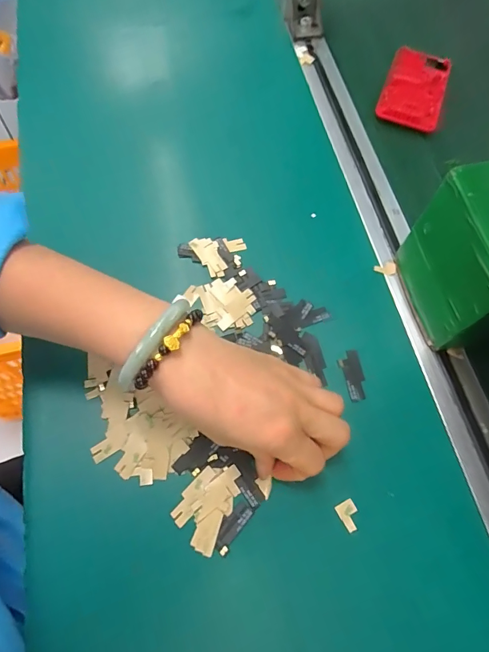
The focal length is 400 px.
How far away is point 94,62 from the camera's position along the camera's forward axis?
3.053ft

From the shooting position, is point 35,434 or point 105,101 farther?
point 105,101

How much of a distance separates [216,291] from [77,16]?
755 mm

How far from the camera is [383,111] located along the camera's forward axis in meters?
0.416

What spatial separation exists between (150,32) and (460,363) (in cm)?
95.5

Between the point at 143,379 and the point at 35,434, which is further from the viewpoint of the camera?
the point at 35,434

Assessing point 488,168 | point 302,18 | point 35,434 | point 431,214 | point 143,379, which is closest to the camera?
point 143,379

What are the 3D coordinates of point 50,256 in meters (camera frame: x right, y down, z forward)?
(-0.120, -0.043, 0.251)

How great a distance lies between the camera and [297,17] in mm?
466

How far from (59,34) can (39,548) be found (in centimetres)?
92.2

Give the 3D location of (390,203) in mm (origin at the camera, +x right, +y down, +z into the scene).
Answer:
(136, -114, 378)

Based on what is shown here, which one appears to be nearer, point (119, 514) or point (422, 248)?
point (422, 248)

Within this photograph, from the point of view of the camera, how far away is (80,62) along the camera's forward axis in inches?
36.20

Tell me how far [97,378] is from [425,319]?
258 mm

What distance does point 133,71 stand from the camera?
1.003 m

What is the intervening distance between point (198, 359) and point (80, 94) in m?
1.056

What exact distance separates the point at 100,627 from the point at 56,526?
8.5 centimetres

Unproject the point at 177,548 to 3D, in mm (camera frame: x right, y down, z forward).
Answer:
(-60, 197, 358)

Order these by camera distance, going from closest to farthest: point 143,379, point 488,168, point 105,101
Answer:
point 143,379
point 488,168
point 105,101

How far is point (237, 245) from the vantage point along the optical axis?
1.177ft

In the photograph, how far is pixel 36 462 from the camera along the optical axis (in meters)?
0.327

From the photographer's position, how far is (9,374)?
30.13 inches

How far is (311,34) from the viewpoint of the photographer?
46.5cm
